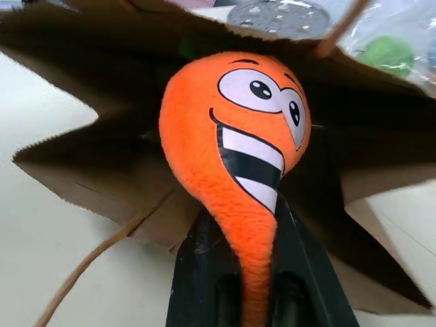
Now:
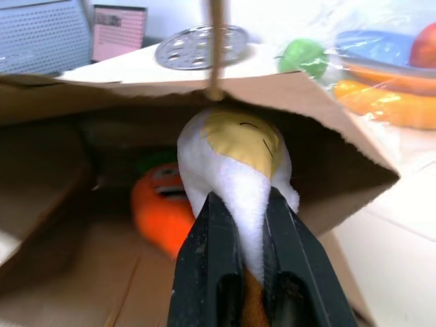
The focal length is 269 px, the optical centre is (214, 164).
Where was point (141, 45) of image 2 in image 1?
[214, 4]
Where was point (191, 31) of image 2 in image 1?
[269, 1]
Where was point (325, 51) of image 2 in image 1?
[415, 57]
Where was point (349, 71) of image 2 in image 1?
[435, 86]
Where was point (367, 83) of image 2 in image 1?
out of view
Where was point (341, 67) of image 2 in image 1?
[428, 78]
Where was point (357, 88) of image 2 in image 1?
out of view
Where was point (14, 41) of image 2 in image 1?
out of view
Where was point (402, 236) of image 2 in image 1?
out of view
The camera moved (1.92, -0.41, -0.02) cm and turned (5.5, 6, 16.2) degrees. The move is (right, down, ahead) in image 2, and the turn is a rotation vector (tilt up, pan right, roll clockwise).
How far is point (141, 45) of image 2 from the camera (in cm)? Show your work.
In image 1: (214, 4)
Lens distortion: small
With the camera's turn undone = (214, 4) rotated by (-5.5, -6, -16.2) degrees = (147, 45)
Disparity in x = 147 − 141 = 6 px, too small to triangulate
Estimated depth ≈ 78.2 cm
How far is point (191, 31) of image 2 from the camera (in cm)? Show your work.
In image 1: (269, 1)
Lens distortion: small
With the camera's turn undone = (269, 1) rotated by (-5.5, -6, -16.2) degrees = (197, 31)
Disparity in x = 197 − 191 = 6 px, too small to triangulate
Estimated depth ≈ 63.5 cm
